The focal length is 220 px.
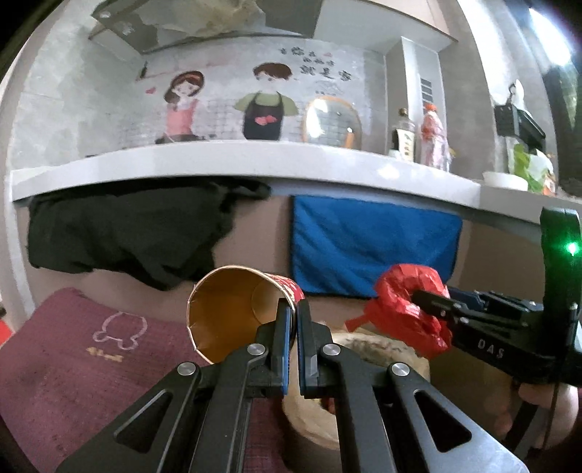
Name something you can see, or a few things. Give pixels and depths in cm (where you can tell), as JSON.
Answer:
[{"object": "grey tabletop", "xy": [255, 164], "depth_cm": 30.9}, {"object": "maroon mat", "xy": [62, 371]}, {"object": "black cloth", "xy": [124, 233], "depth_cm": 29.8}, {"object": "round mirror", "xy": [333, 122]}, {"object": "red paper cup", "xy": [233, 313]}, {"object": "cartoon wall sticker", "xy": [266, 102], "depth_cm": 79.3}]

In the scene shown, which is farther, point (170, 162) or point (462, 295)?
point (170, 162)

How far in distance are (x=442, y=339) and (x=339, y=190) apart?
27.1 cm

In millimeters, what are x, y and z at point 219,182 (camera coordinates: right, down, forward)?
(-110, -97, 318)

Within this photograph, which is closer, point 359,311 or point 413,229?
point 413,229

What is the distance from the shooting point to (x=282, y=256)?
1.223ft

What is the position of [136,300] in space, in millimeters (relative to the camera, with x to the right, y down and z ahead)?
(-330, 115, 380)

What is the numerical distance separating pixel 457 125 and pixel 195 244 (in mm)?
957

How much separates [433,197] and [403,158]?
1.177 feet

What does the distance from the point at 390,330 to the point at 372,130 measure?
0.923 m

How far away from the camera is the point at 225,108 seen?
2.586ft

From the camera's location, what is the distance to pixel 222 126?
811 mm

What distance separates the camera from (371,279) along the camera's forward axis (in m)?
0.380

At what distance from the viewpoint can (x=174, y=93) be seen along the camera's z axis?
2.434ft

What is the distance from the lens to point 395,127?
62.1cm

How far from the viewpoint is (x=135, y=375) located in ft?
0.783

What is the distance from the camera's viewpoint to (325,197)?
35.1cm

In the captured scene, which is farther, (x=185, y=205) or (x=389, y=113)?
(x=389, y=113)
